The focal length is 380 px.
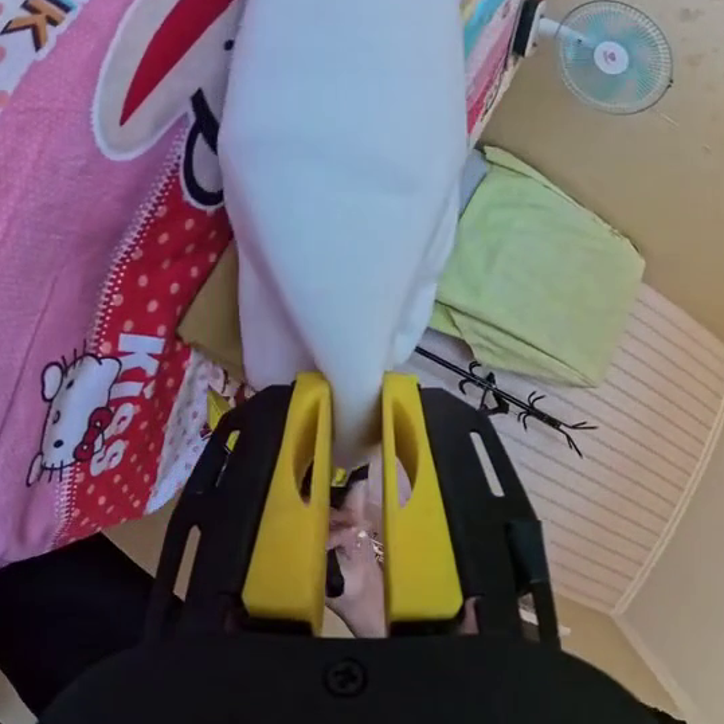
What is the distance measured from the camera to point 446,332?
2.12 meters

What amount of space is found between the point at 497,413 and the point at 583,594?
162.0cm

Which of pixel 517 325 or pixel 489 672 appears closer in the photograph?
pixel 489 672

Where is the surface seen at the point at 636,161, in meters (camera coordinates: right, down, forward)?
(1.280, -0.961, 1.362)

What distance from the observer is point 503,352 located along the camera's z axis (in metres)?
2.06

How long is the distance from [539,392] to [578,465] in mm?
566

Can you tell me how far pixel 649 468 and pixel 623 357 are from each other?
80.5 cm

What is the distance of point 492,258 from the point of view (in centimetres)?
190.0

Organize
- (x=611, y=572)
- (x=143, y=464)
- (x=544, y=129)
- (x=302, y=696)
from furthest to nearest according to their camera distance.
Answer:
(x=611, y=572) > (x=544, y=129) > (x=143, y=464) > (x=302, y=696)

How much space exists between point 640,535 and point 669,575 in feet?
1.28

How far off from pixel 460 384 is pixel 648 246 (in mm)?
1447

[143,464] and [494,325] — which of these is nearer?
[143,464]

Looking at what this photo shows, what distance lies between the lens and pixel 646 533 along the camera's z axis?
2.10m

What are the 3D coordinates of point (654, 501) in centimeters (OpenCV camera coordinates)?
(209.0, 96.1, 208.7)

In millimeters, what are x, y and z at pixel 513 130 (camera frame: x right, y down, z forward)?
(779, -1204, 1667)

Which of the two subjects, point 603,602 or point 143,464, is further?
point 603,602

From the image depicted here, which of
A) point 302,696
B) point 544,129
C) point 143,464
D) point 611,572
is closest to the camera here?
point 302,696

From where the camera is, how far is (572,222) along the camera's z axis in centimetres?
186.5

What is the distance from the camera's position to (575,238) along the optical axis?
1.87 m

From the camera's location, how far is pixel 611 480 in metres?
2.11

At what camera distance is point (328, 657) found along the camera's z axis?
0.05 meters

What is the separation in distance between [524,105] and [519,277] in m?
0.88

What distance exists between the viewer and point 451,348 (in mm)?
2245
